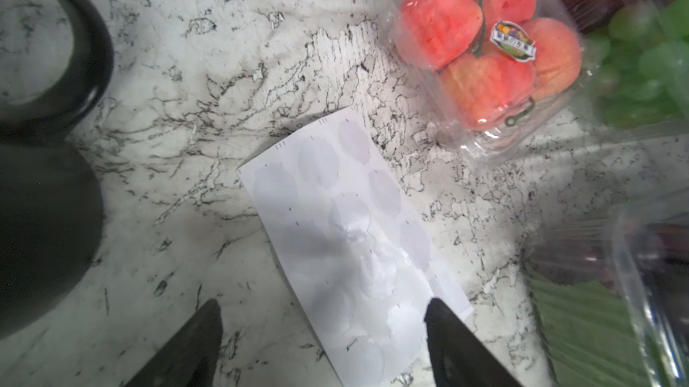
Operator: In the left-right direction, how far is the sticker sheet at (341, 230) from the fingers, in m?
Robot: 0.011 meters right
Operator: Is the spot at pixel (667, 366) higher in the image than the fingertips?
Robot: No
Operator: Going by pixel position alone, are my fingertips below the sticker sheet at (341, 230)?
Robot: Yes
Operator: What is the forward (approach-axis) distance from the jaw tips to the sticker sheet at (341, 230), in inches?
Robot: About 1.6 inches
